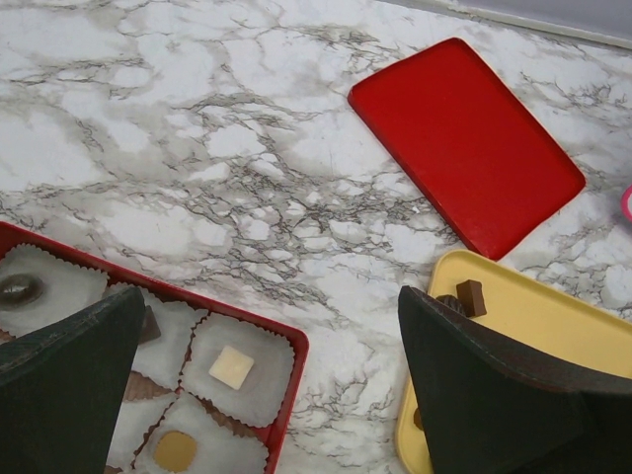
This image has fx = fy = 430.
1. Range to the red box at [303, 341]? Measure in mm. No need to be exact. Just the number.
322
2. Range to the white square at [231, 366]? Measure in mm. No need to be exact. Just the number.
332
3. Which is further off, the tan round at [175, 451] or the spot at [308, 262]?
spot at [308, 262]
